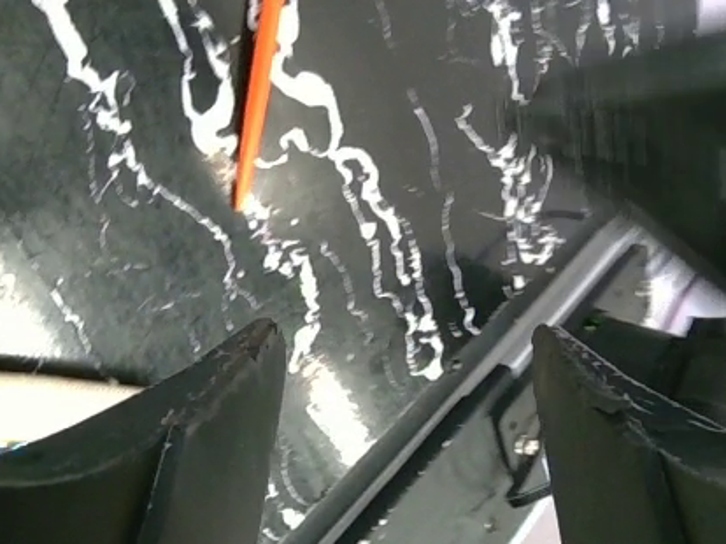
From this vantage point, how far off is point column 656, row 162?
Roughly 15.7 cm

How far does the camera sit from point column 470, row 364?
Roughly 39.7 cm

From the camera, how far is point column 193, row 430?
Roughly 9.1 cm

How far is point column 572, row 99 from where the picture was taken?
Roughly 16.1 cm

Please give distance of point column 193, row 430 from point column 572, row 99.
Roughly 11.8 cm

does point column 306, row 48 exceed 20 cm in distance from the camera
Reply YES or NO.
YES

